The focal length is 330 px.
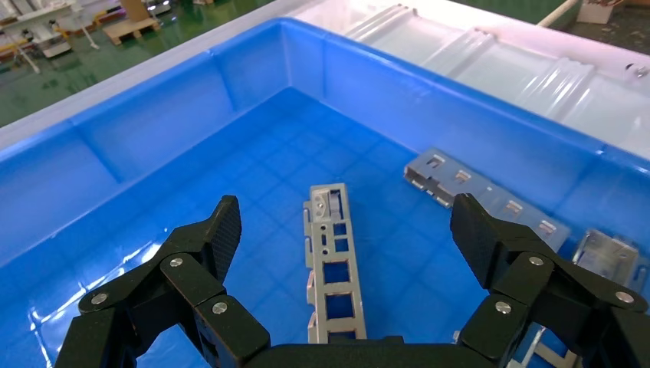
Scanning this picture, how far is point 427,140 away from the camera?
29.3 centimetres

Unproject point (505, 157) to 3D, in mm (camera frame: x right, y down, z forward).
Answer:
(134, -23, 247)

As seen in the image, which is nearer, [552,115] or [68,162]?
[68,162]

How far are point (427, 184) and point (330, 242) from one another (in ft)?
0.334

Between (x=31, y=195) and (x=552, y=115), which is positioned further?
(x=552, y=115)

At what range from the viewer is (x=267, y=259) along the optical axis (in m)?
0.249

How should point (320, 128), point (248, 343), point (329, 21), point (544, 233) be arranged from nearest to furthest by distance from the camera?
1. point (248, 343)
2. point (544, 233)
3. point (320, 128)
4. point (329, 21)

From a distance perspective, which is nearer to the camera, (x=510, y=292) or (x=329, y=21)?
(x=510, y=292)

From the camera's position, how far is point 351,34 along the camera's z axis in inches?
19.61

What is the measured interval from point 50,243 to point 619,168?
409mm

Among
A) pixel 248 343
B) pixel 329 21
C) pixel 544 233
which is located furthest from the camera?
pixel 329 21

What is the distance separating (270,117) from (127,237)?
176 mm

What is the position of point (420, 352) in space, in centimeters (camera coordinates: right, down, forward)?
(2.0, 3.4, 6.9)

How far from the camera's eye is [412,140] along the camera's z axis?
305mm

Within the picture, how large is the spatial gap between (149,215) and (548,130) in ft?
1.009

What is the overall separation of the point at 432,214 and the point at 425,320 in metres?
0.085

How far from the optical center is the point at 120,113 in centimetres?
26.2

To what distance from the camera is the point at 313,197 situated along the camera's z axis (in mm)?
261

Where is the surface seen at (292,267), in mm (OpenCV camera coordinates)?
(-24, 58, 243)

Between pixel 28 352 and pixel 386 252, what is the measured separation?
24.7 cm

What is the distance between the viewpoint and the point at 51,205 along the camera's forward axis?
26.1 centimetres

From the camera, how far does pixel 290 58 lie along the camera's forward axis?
354mm

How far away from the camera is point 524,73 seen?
1.289 ft
